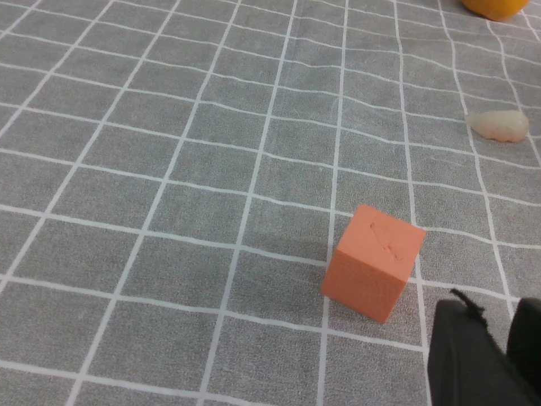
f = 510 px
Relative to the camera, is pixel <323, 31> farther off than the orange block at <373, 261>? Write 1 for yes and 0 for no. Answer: 1
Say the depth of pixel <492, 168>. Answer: 13.5 in
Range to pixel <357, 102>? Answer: 14.7 in
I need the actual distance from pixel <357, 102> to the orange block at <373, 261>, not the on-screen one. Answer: 7.2 in
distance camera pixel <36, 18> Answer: 14.6 in
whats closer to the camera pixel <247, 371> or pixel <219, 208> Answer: Pixel <247, 371>
